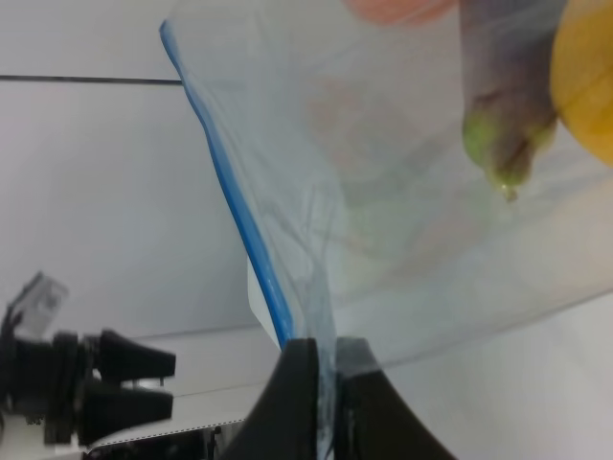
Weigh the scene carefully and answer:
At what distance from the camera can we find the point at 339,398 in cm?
9.7

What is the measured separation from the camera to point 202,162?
30.30 inches

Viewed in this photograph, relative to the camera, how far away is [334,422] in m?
0.10

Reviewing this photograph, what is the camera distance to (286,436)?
84 millimetres

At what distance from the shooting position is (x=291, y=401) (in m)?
0.09

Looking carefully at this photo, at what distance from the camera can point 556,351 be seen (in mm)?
302

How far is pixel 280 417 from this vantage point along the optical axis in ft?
0.28

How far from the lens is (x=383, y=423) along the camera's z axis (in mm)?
86

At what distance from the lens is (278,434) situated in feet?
0.27
